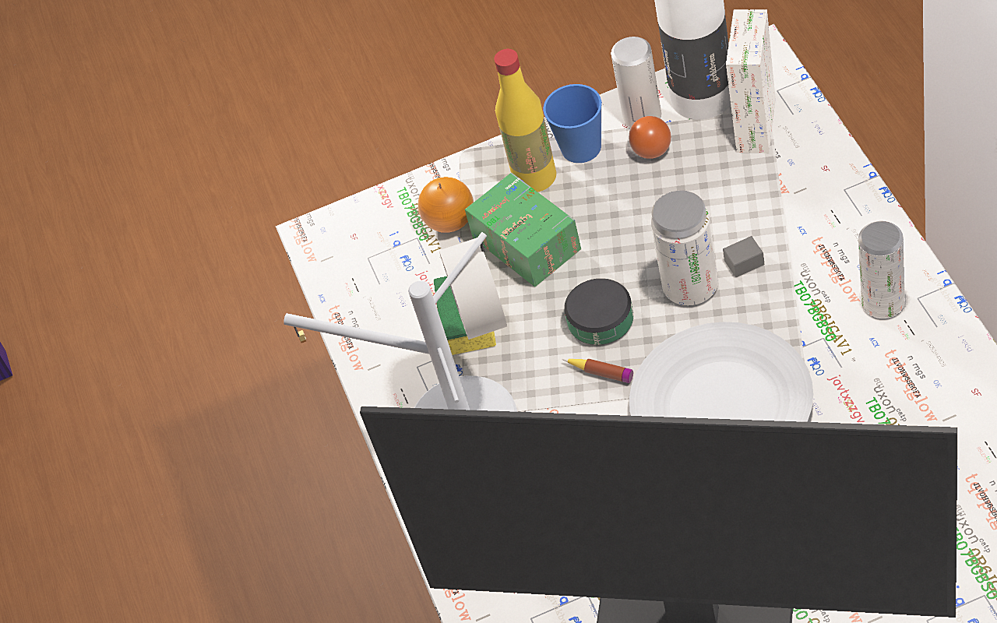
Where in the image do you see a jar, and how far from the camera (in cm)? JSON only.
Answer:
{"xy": [684, 248], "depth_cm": 250.2}

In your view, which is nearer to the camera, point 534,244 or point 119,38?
point 534,244

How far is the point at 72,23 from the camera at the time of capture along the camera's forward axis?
13.491 ft

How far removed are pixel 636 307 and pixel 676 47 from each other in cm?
35.1

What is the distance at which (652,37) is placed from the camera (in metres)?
3.81

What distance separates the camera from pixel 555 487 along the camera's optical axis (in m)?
2.10

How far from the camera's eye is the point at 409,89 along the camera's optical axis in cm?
384.3

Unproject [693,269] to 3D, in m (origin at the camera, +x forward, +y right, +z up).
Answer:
(2.537, 0.241, 0.052)

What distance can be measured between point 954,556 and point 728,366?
50.9 centimetres

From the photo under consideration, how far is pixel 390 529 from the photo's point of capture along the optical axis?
3.27 meters

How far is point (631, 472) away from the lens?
205.5 cm

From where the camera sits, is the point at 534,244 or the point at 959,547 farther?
the point at 534,244

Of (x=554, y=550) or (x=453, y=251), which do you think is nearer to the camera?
(x=554, y=550)

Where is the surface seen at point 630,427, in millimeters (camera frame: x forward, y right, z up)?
(1988, 128, -112)

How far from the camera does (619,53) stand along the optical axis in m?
2.70

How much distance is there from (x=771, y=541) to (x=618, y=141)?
32.33 inches

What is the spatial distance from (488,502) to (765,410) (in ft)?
1.57

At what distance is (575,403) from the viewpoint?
254.2 cm
